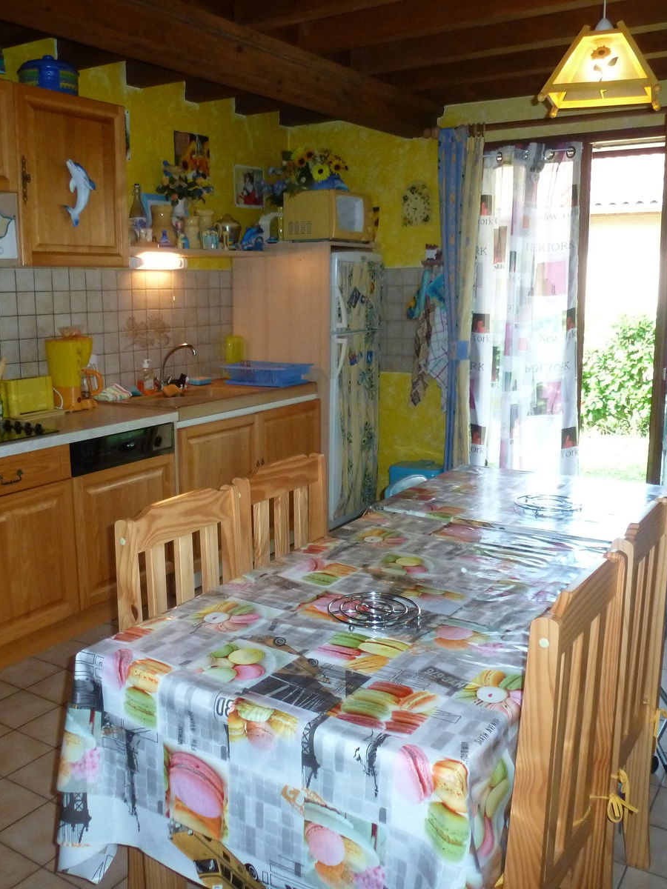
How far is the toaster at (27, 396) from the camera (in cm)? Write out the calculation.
Endpoints: (2, 400), (53, 390)
Actual size ≈ 23.6 cm
Size in the image = √((53 - 2)² + (400 - 390)²) = 52 px
Focal length ≈ 820 px
Depth = focal length × actual size / size in the image = 820 × 23.6 / 52 = 372.2 cm
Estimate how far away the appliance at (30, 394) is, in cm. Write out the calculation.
Endpoints: (3, 400), (53, 390)
Actual size ≈ 23.5 cm
Size in the image = √((53 - 3)² + (400 - 390)²) = 51 px
Depth = focal length × actual size / size in the image = 820 × 23.5 / 51 = 377.8 cm
